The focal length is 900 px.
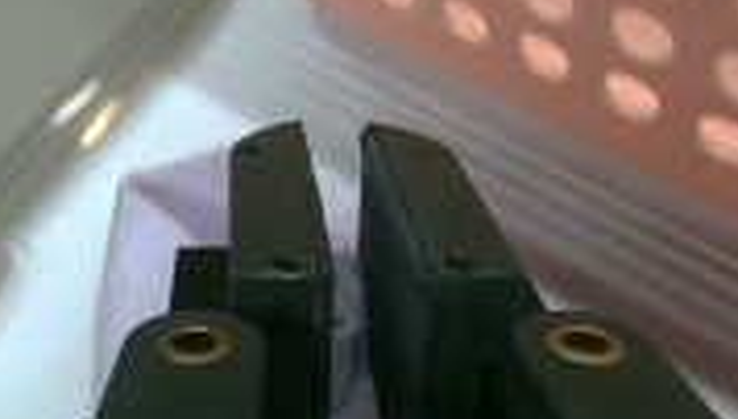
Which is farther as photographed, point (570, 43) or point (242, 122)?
point (242, 122)

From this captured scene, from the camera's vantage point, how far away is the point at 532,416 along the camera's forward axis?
68 mm

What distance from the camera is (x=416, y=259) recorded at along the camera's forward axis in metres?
0.08

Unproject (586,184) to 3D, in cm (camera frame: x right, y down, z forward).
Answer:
(3.7, -0.5, 16.3)

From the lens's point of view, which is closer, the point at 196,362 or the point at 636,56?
the point at 196,362

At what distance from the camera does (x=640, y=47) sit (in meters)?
0.13

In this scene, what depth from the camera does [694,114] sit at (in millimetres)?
136

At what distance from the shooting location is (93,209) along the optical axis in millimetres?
172

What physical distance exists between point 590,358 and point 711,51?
67 mm

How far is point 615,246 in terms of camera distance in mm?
157

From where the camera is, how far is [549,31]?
0.14 meters

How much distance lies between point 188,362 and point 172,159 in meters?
0.11

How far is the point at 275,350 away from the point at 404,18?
100 millimetres

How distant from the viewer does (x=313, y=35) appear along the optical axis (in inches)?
7.30

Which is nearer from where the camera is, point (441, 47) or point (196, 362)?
point (196, 362)

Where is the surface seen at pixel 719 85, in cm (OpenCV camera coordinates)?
(4.7, -1.7, 12.8)

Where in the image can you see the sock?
[155, 238]

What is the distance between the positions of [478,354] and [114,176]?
0.11 metres
